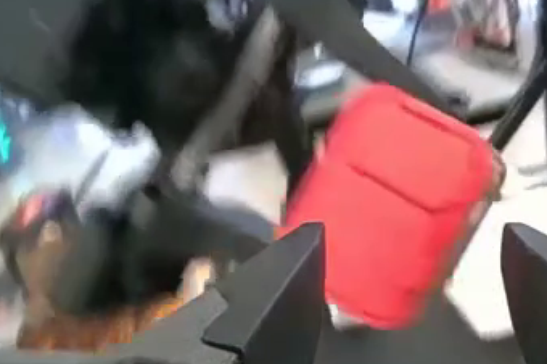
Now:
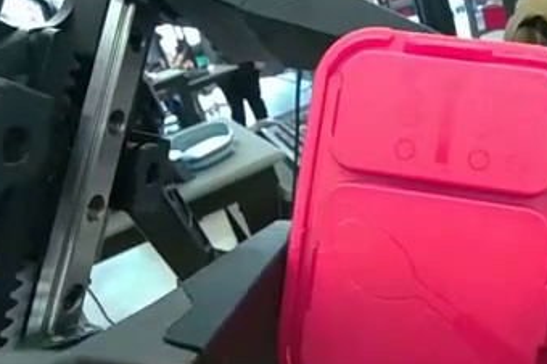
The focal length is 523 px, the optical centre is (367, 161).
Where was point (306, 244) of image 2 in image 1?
moved
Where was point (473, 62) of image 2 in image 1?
moved
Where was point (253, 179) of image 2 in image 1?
hidden
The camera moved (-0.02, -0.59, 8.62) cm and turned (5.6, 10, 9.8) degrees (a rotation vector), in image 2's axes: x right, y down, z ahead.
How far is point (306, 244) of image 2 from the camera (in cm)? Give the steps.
In image 1: it moved, so can't triangulate
Depth ≈ 8.7 cm
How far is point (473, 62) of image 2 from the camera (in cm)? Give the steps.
In image 1: it moved, so can't triangulate
Depth ≈ 8.8 cm
